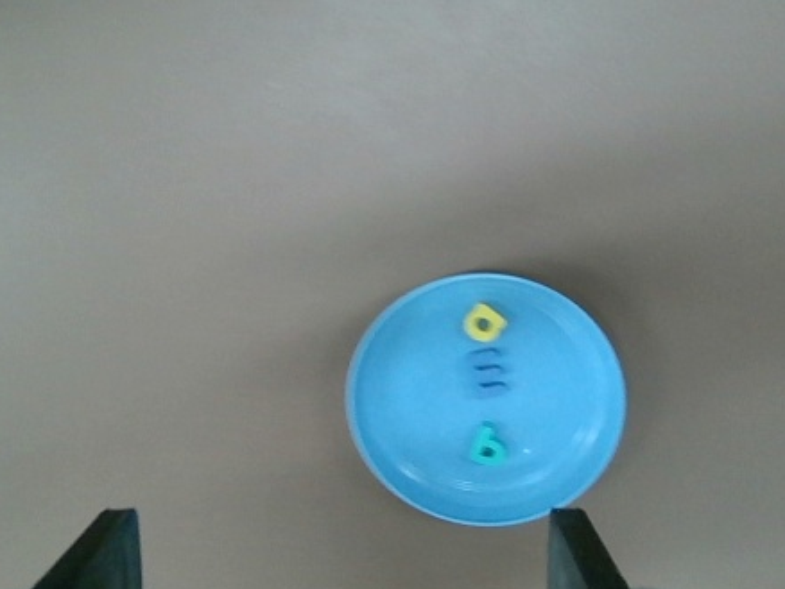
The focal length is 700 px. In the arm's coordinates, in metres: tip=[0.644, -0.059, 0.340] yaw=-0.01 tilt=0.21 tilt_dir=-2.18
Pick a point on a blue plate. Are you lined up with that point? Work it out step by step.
Blue plate: at (486, 384)
Where the gripper would land: (431, 225)
Error right in the image: about 0.040 m
Error up in the image: about -0.117 m
Image right, in the arm's axes = (cos(yaw), sin(yaw)) = (cos(-0.01), sin(-0.01)) = (1.000, -0.010)
Image up, in the arm's axes = (-sin(yaw), cos(yaw)) = (0.010, 1.000)
Move = error right * image right + error up * image up = 0.040 * (1.000, -0.010) + (-0.117) * (0.010, 1.000) = (0.039, -0.117) m
New position = tip + move = (0.644, -0.059) + (0.039, -0.117) = (0.683, -0.176) m
Length of the move = sqrt(0.039^2 + (-0.117)^2) = 0.123 m
Lined up (within 0.02 m)? 0.123 >= 0.02, so no
